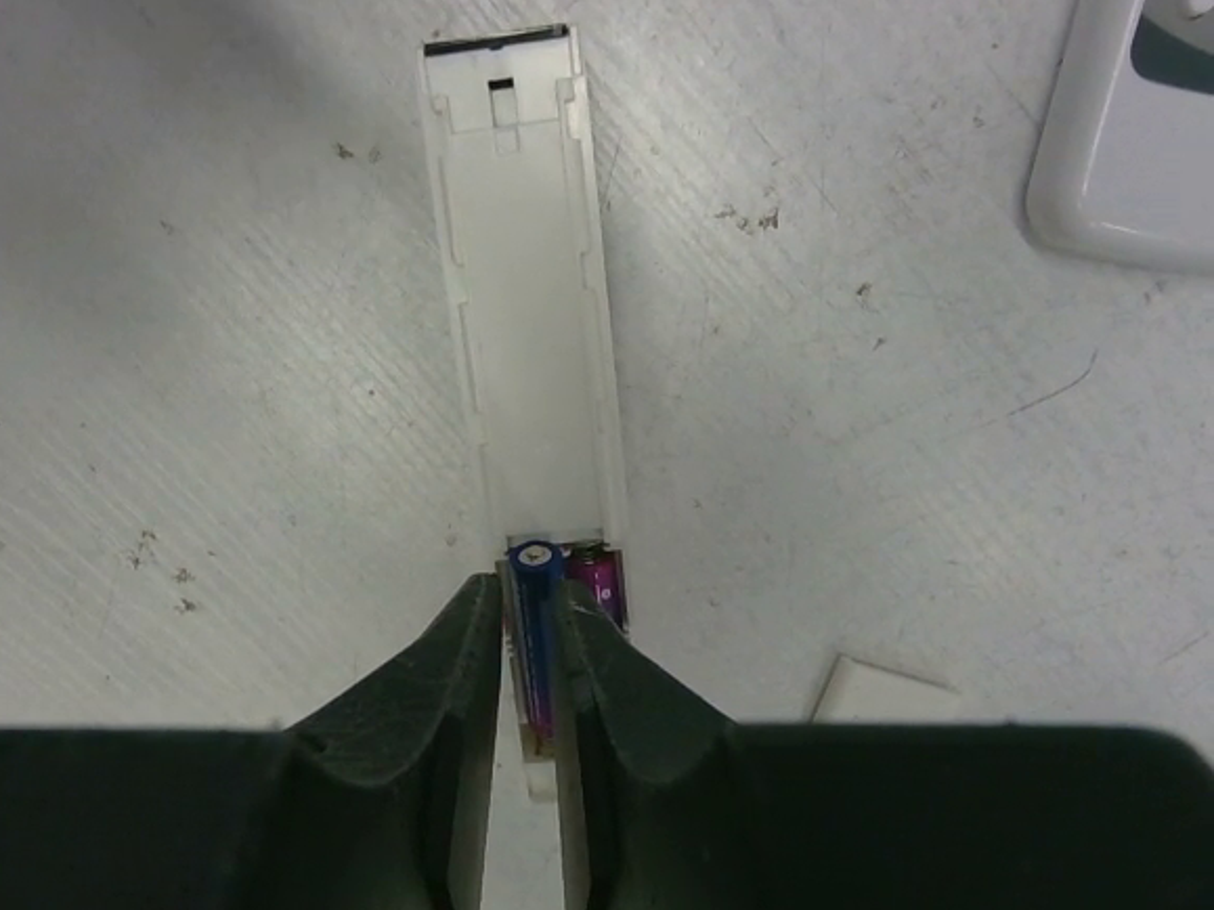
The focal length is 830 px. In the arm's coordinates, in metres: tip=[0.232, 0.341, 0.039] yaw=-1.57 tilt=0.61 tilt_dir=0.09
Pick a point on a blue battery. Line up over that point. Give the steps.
Blue battery: pixel (535, 562)
Going straight down, the gripper lands at: (524, 588)
Error right in the picture ≈ 0.002 m
Error up in the picture ≈ 0.005 m
Picture right, in the arm's axes = (cos(yaw), sin(yaw)) = (cos(-1.57), sin(-1.57)) = (0.001, -1.000)
Picture up, in the arm's axes = (-sin(yaw), cos(yaw)) = (1.000, 0.001)
Move = error right × picture right + error up × picture up = 0.002 × (0.001, -1.000) + 0.005 × (1.000, 0.001) = (0.005, -0.002) m
Goal = tip + move = (0.232, 0.341) + (0.005, -0.002) = (0.237, 0.339) m
Distance to move = √(0.005² + (-0.002)²) = 0.005 m
Lined up before the move (within 0.02 m)? 0.005 < 0.02, so yes
